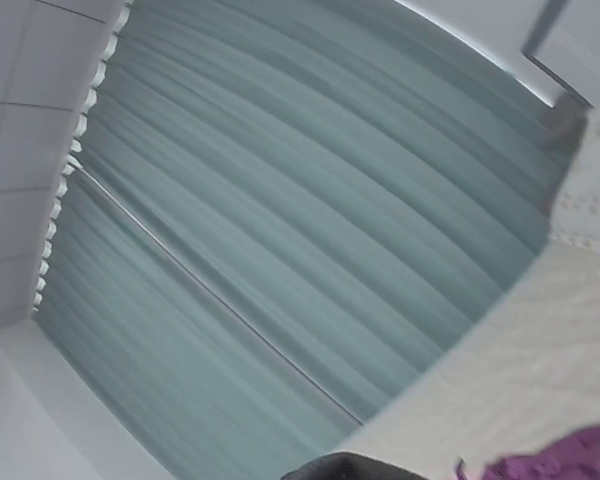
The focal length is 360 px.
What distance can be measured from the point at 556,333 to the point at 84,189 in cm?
267.4

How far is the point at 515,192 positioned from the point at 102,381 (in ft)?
10.158

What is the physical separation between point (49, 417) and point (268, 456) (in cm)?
178.6

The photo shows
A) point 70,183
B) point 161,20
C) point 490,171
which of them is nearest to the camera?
point 490,171

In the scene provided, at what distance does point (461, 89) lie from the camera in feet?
4.734

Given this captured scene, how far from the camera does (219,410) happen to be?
2.109 metres

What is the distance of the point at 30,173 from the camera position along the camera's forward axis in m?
2.086

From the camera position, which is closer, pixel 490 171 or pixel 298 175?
pixel 490 171

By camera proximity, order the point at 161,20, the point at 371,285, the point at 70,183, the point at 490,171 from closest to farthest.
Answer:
the point at 490,171, the point at 371,285, the point at 161,20, the point at 70,183

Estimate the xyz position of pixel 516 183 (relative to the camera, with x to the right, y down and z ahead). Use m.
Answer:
(0.913, -0.265, 1.408)

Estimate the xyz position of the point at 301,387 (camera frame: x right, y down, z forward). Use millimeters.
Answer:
(13, 813, 1867)

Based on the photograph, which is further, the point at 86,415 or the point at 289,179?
the point at 86,415

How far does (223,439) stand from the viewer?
2.139m

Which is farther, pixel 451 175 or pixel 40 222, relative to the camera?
pixel 40 222

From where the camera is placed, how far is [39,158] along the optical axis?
82.27 inches

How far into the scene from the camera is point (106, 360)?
2.457m

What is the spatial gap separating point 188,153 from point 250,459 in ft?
6.483

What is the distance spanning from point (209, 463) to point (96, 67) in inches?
113.64

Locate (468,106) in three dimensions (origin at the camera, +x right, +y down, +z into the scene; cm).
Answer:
(71.6, -58.2, 144.4)

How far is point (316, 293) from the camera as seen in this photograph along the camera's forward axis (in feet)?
5.806

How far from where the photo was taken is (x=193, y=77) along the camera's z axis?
1.861 meters

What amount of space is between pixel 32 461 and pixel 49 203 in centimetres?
207.8

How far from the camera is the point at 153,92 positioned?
196.4 centimetres
